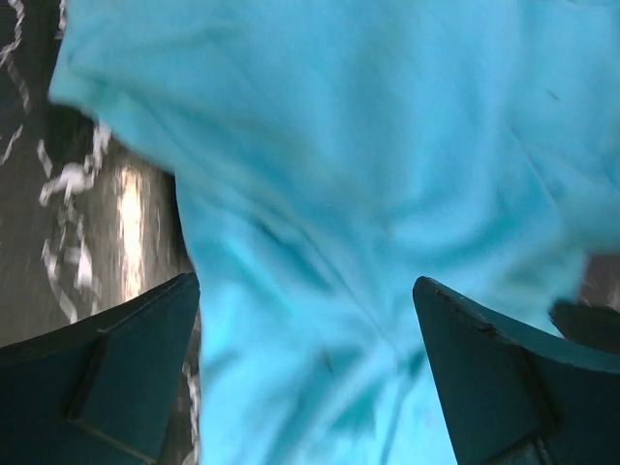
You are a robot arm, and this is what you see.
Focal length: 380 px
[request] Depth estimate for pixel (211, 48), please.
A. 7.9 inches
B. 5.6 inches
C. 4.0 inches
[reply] B.
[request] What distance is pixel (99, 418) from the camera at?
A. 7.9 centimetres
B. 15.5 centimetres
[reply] A.
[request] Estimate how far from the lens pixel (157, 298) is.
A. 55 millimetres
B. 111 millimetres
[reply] B.
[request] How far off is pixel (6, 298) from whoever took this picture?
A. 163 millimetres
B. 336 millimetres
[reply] A.
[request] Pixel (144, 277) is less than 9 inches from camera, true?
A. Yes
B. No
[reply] A.
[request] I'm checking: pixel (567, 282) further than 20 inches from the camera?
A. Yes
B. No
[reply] B.
